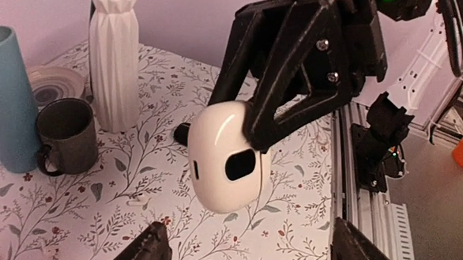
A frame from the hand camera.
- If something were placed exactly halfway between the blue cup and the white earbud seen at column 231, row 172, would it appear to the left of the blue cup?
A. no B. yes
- A
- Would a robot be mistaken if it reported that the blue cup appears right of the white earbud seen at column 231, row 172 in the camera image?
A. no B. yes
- B
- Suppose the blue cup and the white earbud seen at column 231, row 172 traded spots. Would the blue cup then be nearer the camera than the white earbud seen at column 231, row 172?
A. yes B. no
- A
